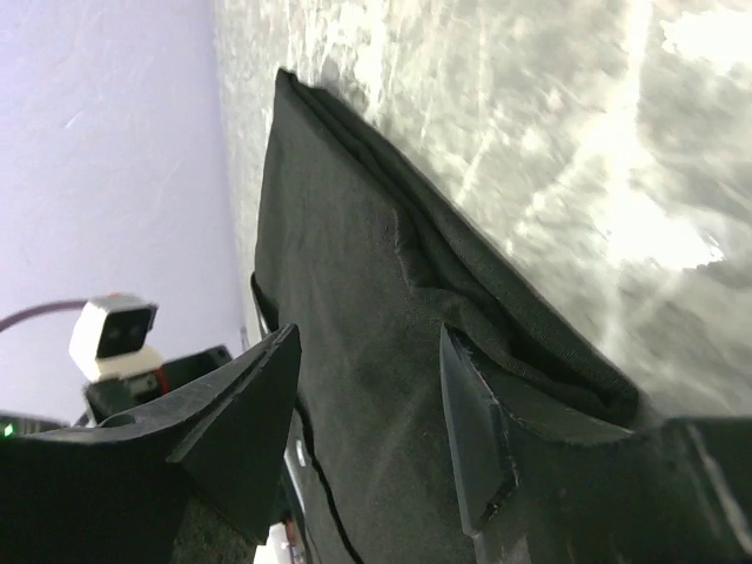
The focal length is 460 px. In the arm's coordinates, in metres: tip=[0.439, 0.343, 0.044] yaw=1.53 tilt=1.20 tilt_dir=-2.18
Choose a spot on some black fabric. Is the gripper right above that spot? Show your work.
Black fabric: pixel (369, 263)
Where the gripper would land: (417, 326)
Offset right in the picture ~ -0.037 m
Offset up in the picture ~ 0.011 m
Picture right, in the arm's axes = (cos(yaw), sin(yaw)) = (cos(1.53), sin(1.53)) = (0.041, 0.999)
Picture up, in the arm's axes = (-sin(yaw), cos(yaw)) = (-0.999, 0.041)
Move = offset right * picture right + offset up * picture up = -0.037 * (0.041, 0.999) + 0.011 * (-0.999, 0.041) = (-0.013, -0.037) m
Goal = tip + move = (0.439, 0.343) + (-0.013, -0.037) = (0.426, 0.306) m
Distance to move = sqrt((-0.013)**2 + (-0.037)**2) = 0.039 m
Lined up (within 0.02 m)? 0.039 >= 0.02, so no
